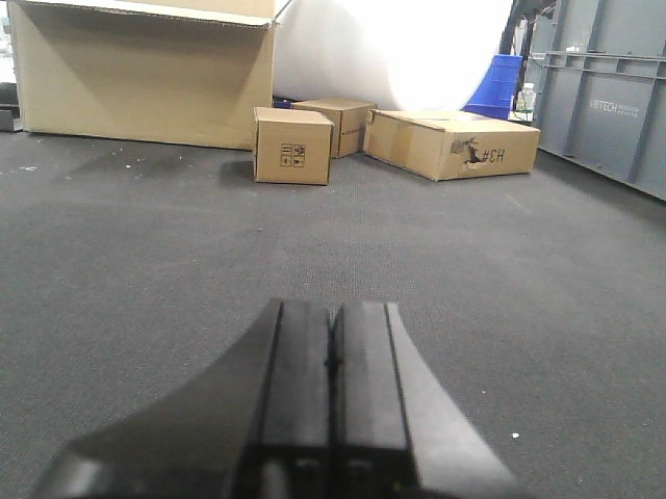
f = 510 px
When you look at this picture and think about how far things are from the camera, which would you say is nearer, the point at <190, 183> or the point at <129, 381>? Return JSON.
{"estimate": "point at <129, 381>"}
does the point at <88, 398> exceed 50 centimeters in distance from the camera
Return JSON.
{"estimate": false}
Identify whichever of the point at <279, 355> and the point at <98, 57> lies farther from the camera. Return JSON.
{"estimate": "point at <98, 57>"}
In the actual world, the point at <279, 355> is how far from the point at <129, 381> in centimetres? Return JSON.
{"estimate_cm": 26.3}
The point at <481, 203> or the point at <307, 444>, which one's closer? Return JSON.
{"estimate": "point at <307, 444>"}
I'd like to know the distance between the point at <190, 183> and the point at <307, 444>. [centimetres] Return JSON.
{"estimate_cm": 70.3}
